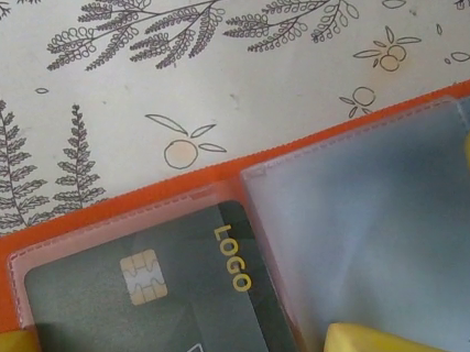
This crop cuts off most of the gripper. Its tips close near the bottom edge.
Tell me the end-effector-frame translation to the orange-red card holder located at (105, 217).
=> Left: 1.8 cm, up: 2.1 cm and forward: 2.1 cm.
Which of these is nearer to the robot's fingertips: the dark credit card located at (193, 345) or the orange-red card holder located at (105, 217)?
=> The dark credit card.
